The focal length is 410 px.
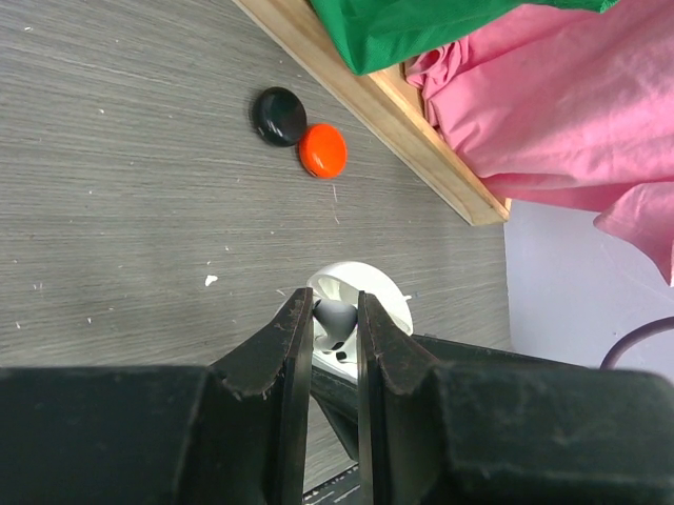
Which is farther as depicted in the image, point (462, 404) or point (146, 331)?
point (146, 331)

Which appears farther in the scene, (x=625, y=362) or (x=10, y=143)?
(x=625, y=362)

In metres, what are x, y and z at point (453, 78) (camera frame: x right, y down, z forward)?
(0.148, -0.224, 0.522)

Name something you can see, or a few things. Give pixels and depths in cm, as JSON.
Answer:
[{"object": "earbud", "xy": [335, 317], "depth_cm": 14.1}, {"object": "black puck", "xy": [279, 116], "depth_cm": 33.3}, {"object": "orange puck", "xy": [322, 149], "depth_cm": 36.5}]

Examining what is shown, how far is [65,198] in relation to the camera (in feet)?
0.792

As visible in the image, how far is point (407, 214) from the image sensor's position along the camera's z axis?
0.480 m

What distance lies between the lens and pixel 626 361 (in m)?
0.598

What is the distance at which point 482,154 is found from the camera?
481 mm

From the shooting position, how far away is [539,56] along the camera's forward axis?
0.476 meters

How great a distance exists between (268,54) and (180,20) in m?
0.076

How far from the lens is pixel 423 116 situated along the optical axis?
501mm

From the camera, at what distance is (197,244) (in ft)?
0.978

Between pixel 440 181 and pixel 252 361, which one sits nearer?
pixel 252 361

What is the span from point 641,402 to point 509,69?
55.7 cm

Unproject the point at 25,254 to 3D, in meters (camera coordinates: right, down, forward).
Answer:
(-0.173, 0.000, 0.227)

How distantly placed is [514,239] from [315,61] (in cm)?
48.5

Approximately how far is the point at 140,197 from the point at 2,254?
0.267 feet

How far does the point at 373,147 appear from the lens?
1.451 feet
